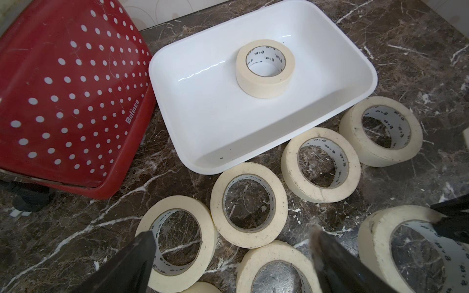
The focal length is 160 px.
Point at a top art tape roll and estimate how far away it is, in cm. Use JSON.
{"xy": [264, 59], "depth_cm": 36.8}
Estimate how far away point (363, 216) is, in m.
0.27
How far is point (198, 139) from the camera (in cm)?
31.8
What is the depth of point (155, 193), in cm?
29.0
